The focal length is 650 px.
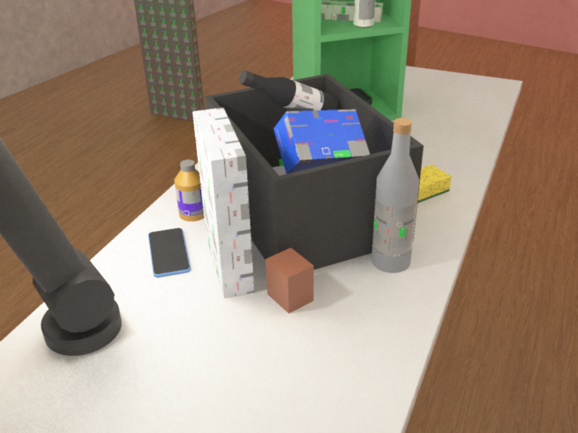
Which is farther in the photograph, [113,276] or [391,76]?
[391,76]

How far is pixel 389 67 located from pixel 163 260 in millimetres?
881

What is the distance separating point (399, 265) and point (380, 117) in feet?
0.99

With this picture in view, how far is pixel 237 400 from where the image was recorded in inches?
39.59

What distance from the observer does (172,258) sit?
1294 mm

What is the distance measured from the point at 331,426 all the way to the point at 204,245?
1.691ft

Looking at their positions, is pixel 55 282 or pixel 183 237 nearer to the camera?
pixel 55 282

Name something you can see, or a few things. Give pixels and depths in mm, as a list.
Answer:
- block [290,280]: 1128 mm
- box [319,138]: 1225 mm
- bottle [189,193]: 1376 mm
- phone [168,252]: 1310 mm

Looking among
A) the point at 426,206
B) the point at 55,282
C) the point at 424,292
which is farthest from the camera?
the point at 426,206

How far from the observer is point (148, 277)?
1.26 m

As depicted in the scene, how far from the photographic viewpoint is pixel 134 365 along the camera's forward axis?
107.0 centimetres

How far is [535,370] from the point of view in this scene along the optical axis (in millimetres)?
1963

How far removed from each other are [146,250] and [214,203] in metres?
0.31

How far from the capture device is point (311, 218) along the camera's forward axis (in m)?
1.20

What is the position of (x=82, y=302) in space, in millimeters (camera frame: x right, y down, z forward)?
(-330, 138, 1047)

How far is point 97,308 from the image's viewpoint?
1.07 m

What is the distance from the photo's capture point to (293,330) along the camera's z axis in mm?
1132

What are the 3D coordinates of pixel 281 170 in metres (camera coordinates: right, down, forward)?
(-0.016, -0.100, 1.424)
